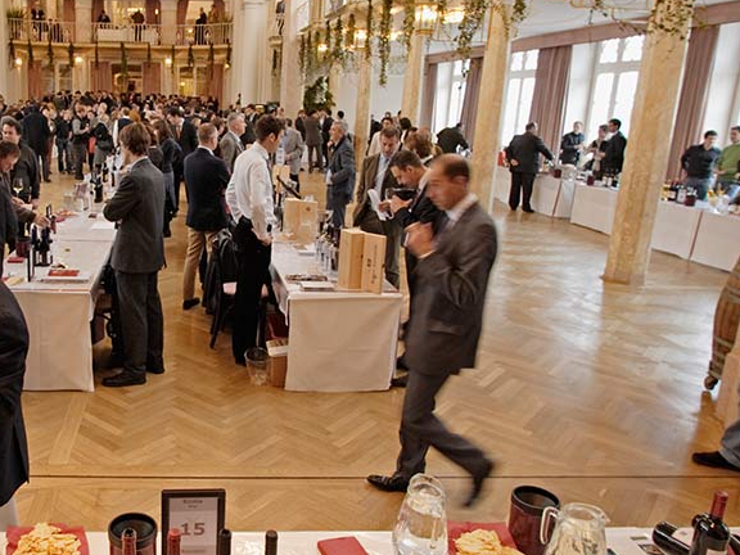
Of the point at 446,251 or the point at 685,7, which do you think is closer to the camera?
the point at 446,251

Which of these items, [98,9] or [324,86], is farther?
[98,9]

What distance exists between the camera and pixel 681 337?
20.4ft

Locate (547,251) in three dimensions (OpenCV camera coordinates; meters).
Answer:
(1.97, -0.30, 9.27)

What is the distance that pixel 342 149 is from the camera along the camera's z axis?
8.09 m

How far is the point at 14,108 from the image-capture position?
14.9 metres

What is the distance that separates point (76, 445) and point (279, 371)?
1.37 meters

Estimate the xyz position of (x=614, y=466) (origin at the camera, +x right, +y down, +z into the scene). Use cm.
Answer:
(115, 93, 398)

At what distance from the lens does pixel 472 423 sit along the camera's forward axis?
171 inches

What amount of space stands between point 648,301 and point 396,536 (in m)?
5.94

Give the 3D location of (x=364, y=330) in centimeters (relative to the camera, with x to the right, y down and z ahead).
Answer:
(-6, 31, 444)

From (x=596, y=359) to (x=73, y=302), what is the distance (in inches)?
140

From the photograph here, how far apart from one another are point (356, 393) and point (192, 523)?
2970 millimetres

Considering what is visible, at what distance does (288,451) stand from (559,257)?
5.81 metres

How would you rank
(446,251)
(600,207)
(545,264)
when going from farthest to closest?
(600,207)
(545,264)
(446,251)

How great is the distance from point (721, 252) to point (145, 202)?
259 inches

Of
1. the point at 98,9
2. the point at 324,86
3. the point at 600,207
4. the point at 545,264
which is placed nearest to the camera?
the point at 545,264

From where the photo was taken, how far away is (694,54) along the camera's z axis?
1252 cm

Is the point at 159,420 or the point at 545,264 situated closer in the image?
the point at 159,420

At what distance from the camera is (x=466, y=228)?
9.62 feet

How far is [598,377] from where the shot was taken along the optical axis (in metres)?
5.21

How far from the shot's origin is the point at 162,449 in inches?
144

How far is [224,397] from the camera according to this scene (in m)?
4.39
